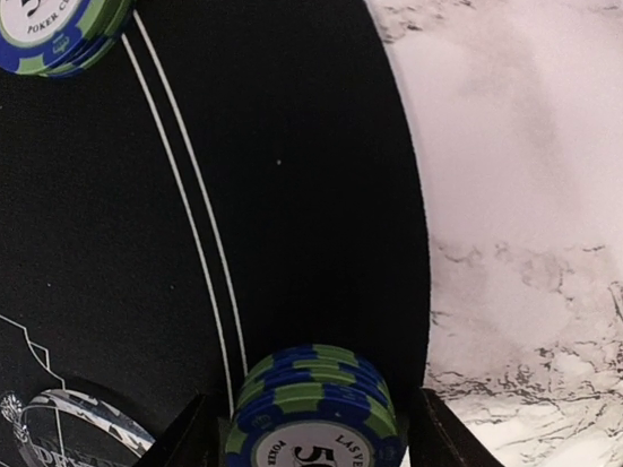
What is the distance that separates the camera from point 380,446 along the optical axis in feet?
0.252

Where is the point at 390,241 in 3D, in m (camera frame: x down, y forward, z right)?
(0.002, 0.086, 0.018)

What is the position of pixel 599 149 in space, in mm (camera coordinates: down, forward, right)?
(-21, 82, 77)

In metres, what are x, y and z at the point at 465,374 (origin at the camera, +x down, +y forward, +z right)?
(0.039, 0.098, 0.043)

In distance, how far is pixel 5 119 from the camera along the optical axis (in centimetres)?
7.8

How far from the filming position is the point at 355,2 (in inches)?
2.89

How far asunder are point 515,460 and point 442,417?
0.064 m

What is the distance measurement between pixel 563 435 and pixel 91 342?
0.157 m

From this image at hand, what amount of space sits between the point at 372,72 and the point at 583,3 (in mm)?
65

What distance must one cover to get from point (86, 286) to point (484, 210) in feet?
0.333

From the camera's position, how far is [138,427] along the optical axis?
100mm

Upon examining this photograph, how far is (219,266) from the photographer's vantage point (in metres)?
0.088

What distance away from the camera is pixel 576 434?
10.6cm

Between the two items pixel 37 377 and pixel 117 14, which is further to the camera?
pixel 37 377

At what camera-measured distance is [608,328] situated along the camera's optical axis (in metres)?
0.095

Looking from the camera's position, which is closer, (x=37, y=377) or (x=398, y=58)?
(x=398, y=58)

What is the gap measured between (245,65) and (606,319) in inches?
4.86

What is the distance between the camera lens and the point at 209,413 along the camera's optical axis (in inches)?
3.49

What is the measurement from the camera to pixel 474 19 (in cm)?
7.5

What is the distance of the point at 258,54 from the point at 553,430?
14.5 centimetres
